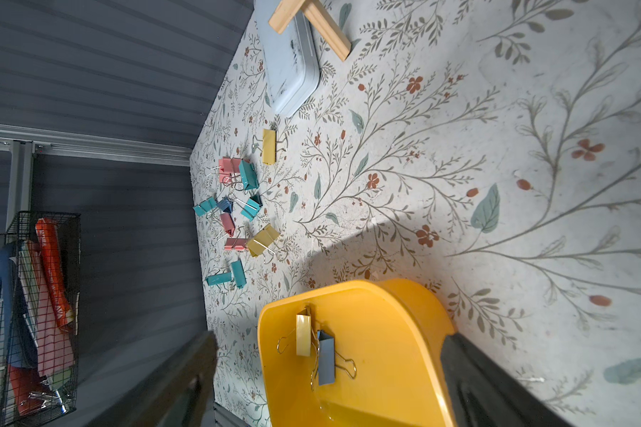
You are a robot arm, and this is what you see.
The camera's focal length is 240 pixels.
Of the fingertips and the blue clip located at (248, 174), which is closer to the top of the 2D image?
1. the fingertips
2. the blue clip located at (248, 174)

2

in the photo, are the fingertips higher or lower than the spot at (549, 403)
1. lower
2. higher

2

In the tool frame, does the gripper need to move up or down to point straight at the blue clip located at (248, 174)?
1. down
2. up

1

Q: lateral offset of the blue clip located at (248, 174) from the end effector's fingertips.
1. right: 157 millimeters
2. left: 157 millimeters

2

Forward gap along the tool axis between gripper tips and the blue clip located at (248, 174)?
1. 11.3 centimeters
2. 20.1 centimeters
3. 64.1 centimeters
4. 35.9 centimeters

4

